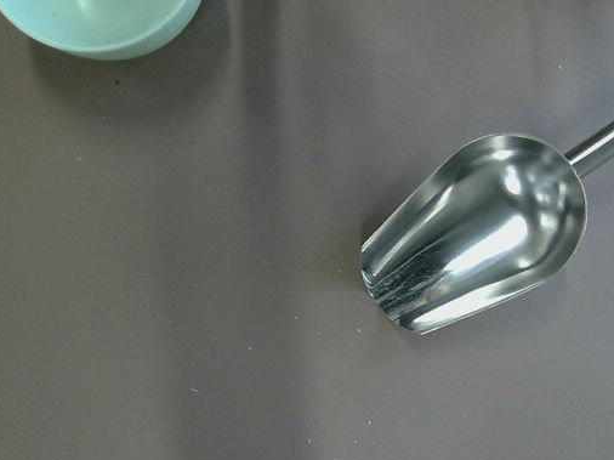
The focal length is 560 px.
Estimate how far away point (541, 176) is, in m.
0.345
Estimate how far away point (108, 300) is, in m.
0.380
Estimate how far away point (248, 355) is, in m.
0.381
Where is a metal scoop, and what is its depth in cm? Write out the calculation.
Position in the image: (494, 223)
Endpoints: (489, 135), (583, 229)
Span in pixels = sqrt((583 - 489)**2 + (229 - 135)**2) = 133 px
Actual span ~ 8.2 cm
Distance from the camera = focal length * actual span / span in pixels = 560 * 8.2 / 133 = 34.5 cm
